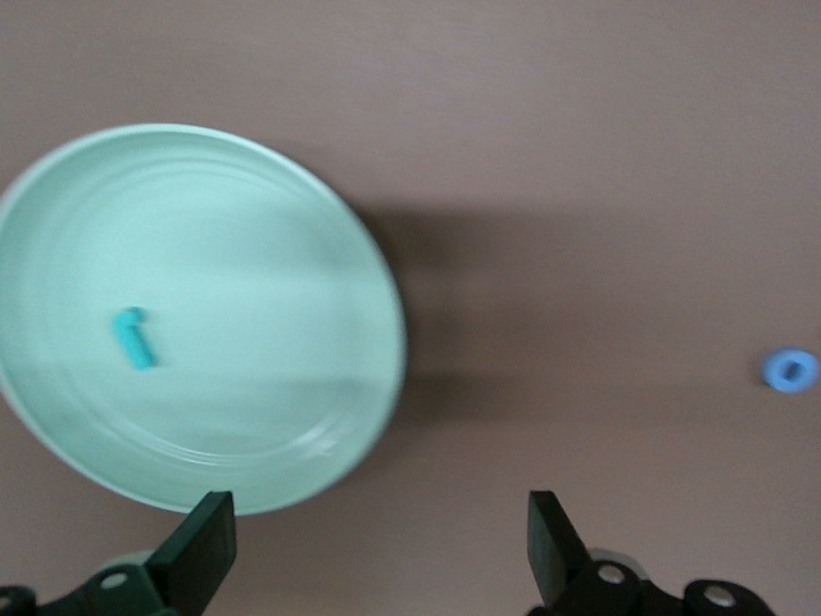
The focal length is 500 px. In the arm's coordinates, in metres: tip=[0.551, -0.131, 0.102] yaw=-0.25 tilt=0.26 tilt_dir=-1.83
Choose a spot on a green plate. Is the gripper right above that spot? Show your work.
Green plate: at (255, 422)
Going straight down, the gripper lands at: (392, 383)
Gap right in the picture ≈ -0.076 m
Gap up in the picture ≈ -0.033 m
Picture right, in the arm's axes = (cos(yaw), sin(yaw)) = (cos(-0.25), sin(-0.25)) = (0.969, -0.247)
Picture up, in the arm's axes = (-sin(yaw), cos(yaw)) = (0.247, 0.969)
Move = gap right · picture right + gap up · picture up = -0.076 · (0.969, -0.247) + (-0.033) · (0.247, 0.969) = (-0.082, -0.013) m
New position = tip + move = (0.551, -0.131) + (-0.082, -0.013) = (0.469, -0.144) m
Length of the move = √((-0.082)² + (-0.013)²) = 0.083 m
Lined up (within 0.02 m)? 0.083 ≥ 0.02, so no
